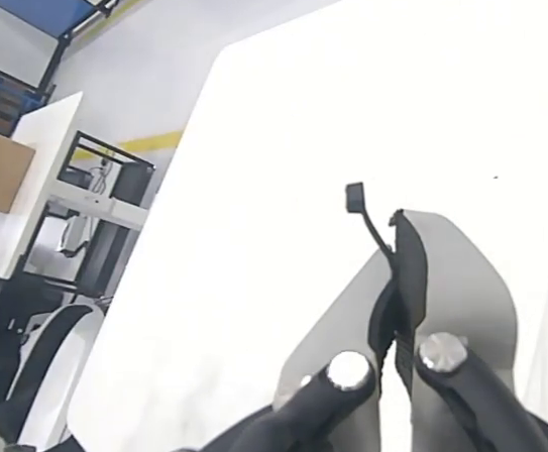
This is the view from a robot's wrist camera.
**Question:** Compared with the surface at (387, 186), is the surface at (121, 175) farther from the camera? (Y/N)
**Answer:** Y

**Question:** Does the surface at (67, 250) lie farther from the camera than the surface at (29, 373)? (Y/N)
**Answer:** Y

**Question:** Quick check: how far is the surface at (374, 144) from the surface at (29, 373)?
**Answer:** 1.95 m

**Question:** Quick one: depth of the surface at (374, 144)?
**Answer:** 0.39 m

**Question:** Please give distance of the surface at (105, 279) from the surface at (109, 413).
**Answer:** 1.85 m

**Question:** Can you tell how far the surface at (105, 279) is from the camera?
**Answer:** 2.38 m

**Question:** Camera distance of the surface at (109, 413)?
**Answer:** 0.60 m

